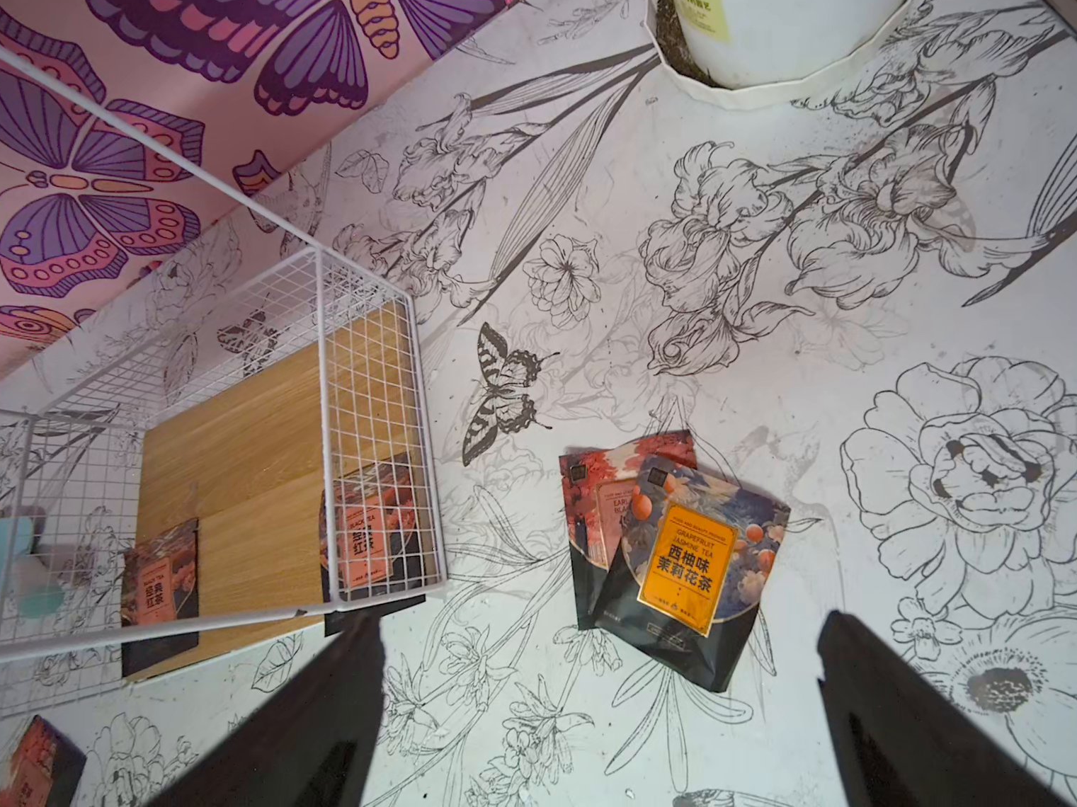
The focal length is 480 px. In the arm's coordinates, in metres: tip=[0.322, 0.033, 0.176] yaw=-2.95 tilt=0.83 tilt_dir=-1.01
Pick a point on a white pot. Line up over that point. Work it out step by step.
White pot: pixel (776, 18)
Spot straight below the gripper: (720, 580)
Gap right in the image ≈ 0.052 m
Gap up in the image ≈ 0.256 m
Image right, in the arm's axes = (cos(yaw), sin(yaw)) = (cos(-2.95), sin(-2.95)) = (-0.982, -0.190)
Image up, in the arm's axes = (-sin(yaw), cos(yaw)) = (0.190, -0.982)
Move = gap right × image right + gap up × image up = 0.052 × (-0.982, -0.190) + 0.256 × (0.190, -0.982) = (-0.002, -0.261) m
New position = tip + move = (0.322, 0.033) + (-0.002, -0.261) = (0.320, -0.228) m
Distance to move = √((-0.002)² + (-0.261)²) = 0.261 m
Lined up before moving (within 0.02 m)? 0.261 ≥ 0.02, so no
